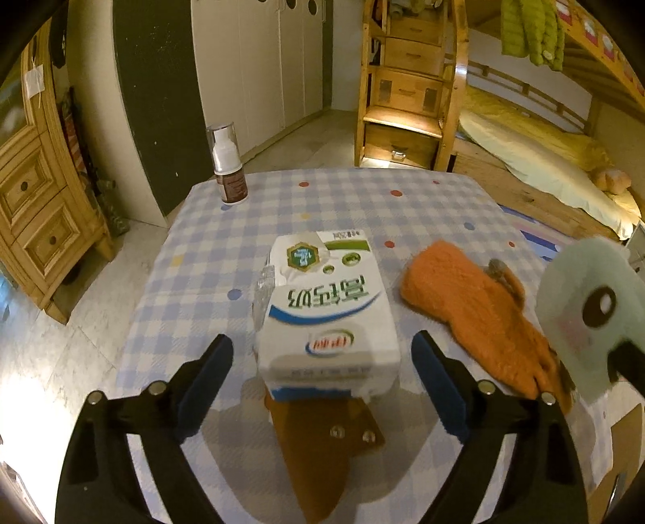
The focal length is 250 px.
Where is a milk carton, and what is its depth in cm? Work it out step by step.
Position in the image: (326, 310)
Opposite edges: (253, 319), (391, 313)
Apparent size = sqrt((391 - 253)^2 + (319 - 313)^2) = 138 px
Real size ≈ 7.1 cm
Distance from the camera = focal length * real size / apparent size = 250 * 7.1 / 138 = 12.9 cm
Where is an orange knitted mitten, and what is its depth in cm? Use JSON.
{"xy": [476, 310], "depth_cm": 15.7}
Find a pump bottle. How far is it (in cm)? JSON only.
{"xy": [228, 165], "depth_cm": 23.9}
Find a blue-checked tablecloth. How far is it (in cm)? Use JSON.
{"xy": [403, 210], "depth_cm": 26.3}
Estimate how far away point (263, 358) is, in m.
0.103
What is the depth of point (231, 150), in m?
0.231
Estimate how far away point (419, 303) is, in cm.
16.6
